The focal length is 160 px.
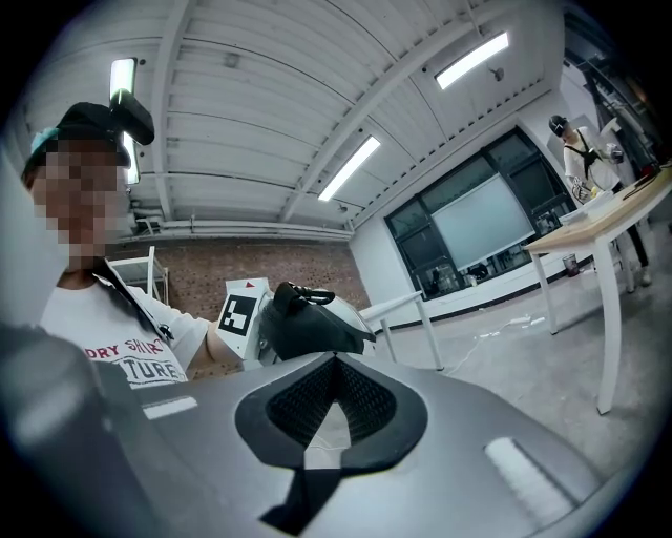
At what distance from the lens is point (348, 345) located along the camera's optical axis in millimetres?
126

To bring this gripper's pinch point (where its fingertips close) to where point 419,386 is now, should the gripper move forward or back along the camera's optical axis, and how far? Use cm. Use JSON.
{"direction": "back", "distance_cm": 4.7}

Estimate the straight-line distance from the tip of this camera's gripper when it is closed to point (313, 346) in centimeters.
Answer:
1.2

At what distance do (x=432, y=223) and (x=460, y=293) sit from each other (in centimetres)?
157.2

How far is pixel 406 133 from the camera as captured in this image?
76.46 inches

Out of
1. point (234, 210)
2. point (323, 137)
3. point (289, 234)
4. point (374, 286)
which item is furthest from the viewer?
point (374, 286)

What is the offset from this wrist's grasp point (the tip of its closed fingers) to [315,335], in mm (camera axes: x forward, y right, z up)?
(8, -8, 5)

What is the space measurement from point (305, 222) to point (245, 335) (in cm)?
363.9

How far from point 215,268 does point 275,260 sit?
3.657 ft

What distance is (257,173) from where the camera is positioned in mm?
2020

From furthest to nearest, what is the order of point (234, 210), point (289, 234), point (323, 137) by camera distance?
point (289, 234) > point (234, 210) > point (323, 137)

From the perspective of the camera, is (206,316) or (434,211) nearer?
(206,316)

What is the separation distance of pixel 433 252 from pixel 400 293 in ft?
3.872

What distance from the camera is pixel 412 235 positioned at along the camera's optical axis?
3.376m

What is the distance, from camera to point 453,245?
2.776m

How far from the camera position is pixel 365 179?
9.221ft

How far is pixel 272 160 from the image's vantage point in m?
1.900

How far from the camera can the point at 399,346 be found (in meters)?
2.451

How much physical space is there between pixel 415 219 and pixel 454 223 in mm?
857

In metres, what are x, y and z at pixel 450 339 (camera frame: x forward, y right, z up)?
(1.792, 1.571, -0.925)

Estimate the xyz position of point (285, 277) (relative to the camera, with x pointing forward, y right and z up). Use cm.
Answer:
(301.0, -99.1, -11.3)

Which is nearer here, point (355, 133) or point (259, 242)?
point (355, 133)

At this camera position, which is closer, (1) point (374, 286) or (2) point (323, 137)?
(2) point (323, 137)

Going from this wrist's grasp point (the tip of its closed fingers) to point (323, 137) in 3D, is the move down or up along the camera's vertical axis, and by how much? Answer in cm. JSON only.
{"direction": "up", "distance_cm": 191.9}

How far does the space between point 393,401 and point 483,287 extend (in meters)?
3.544

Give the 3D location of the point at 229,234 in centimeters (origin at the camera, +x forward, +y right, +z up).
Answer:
(246.8, -188.5, 66.2)

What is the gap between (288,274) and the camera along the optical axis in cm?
307.5
